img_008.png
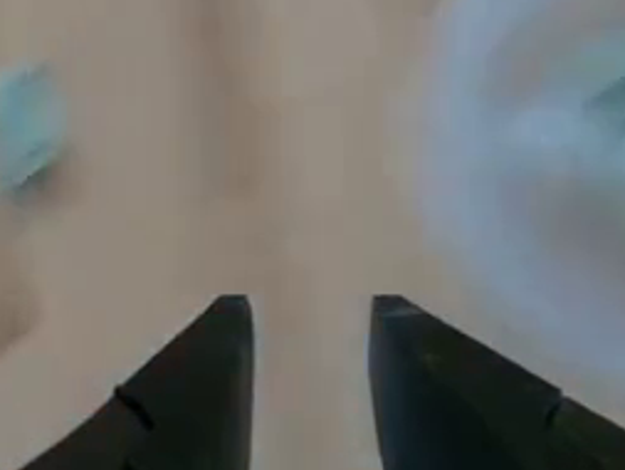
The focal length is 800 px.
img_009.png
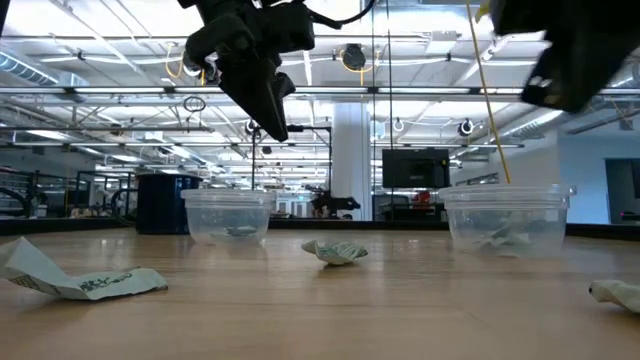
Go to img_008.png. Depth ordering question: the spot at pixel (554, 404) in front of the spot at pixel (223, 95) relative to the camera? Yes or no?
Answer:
yes
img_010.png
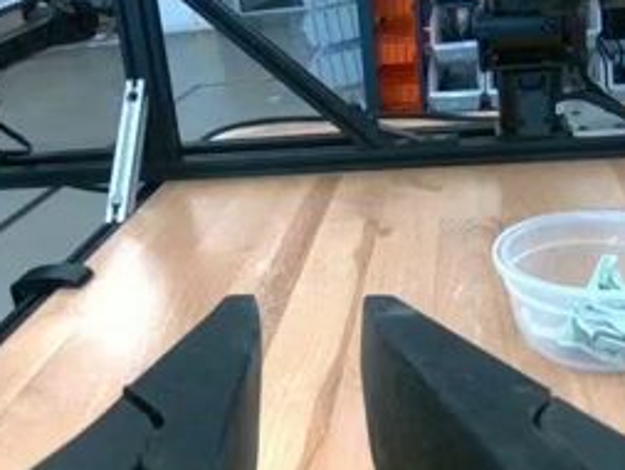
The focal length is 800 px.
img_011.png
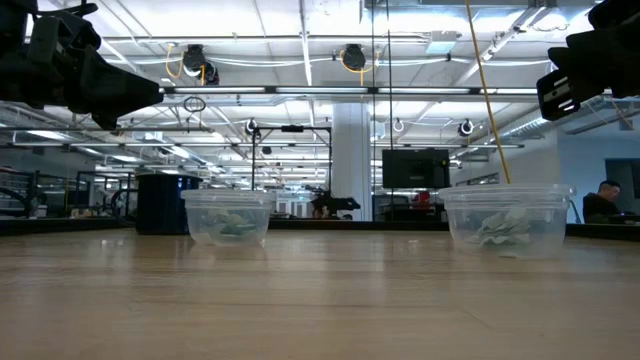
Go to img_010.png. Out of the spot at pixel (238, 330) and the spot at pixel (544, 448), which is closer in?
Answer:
spot at pixel (544, 448)
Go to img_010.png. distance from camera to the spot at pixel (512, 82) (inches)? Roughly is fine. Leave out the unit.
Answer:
29
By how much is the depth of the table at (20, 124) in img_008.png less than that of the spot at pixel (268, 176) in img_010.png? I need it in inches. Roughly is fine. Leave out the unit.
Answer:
21
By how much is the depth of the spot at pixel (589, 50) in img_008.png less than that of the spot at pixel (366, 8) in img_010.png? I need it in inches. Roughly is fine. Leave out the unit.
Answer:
98
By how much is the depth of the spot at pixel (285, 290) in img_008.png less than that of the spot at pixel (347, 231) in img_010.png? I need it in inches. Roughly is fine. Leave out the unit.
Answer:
16
